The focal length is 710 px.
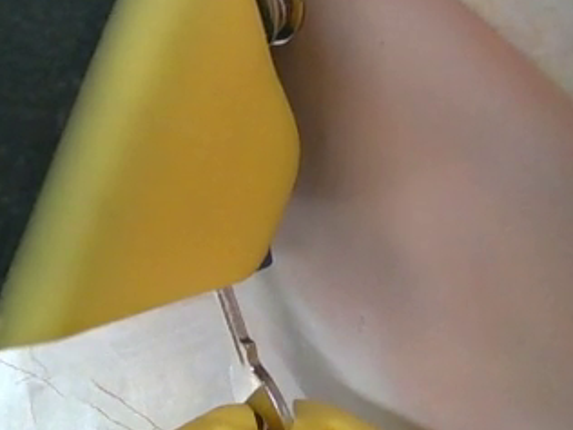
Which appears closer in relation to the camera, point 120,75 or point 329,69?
point 120,75

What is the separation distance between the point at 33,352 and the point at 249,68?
0.443ft

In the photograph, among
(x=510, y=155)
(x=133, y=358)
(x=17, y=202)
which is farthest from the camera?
(x=133, y=358)

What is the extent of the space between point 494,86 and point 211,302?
0.404 feet

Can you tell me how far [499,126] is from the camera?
6.2cm

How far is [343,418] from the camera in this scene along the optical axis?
3.43 inches

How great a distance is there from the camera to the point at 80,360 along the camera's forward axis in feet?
0.56

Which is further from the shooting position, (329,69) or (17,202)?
(329,69)

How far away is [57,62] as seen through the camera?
4.1 cm

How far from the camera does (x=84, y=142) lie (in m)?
0.04

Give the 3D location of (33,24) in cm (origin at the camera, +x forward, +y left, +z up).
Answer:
(4.0, 1.5, 1.1)

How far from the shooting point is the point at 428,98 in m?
0.07

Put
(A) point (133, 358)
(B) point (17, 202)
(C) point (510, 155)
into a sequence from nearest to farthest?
(B) point (17, 202)
(C) point (510, 155)
(A) point (133, 358)

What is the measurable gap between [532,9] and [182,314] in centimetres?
13.4

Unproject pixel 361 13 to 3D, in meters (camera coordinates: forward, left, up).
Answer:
(0.068, -0.007, 0.019)

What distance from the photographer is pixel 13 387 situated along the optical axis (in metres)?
0.17

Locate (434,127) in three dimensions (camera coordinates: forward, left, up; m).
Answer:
(0.067, -0.014, 0.008)

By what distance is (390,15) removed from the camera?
6.5 cm

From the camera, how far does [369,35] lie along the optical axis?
6.8 centimetres

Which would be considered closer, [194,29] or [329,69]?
[194,29]

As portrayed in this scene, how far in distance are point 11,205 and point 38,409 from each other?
0.14 m
